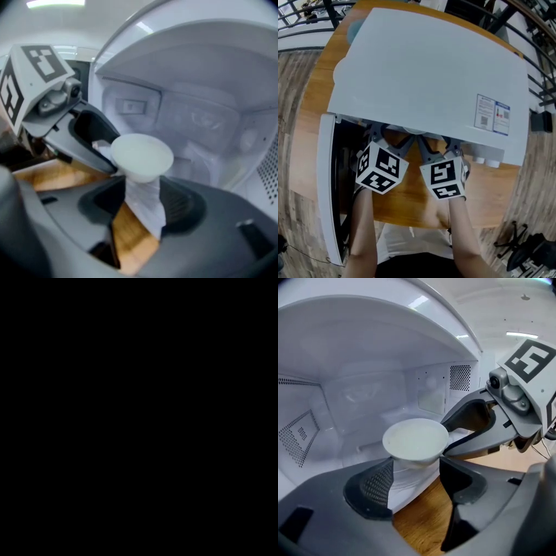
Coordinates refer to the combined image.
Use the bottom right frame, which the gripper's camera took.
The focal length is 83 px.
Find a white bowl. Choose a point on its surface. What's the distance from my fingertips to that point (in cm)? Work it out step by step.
Where the fingertips would meet: at (422, 456), depth ≈ 11.0 cm
White bowl: at (416, 440), depth ≈ 11.1 cm
Forward = object depth − fingertip depth = 11.1 − 11.0 = 0.1 cm
Right of the fingertips ≈ -0.8 cm
Down from the fingertips ≈ -2.4 cm
Total distance = √(forward² + right² + down²) = √(0.1² + (-0.8)² + (-2.4)²) = 2.5 cm
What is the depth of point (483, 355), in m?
0.131
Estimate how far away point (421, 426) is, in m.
0.128
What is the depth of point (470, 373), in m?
0.143
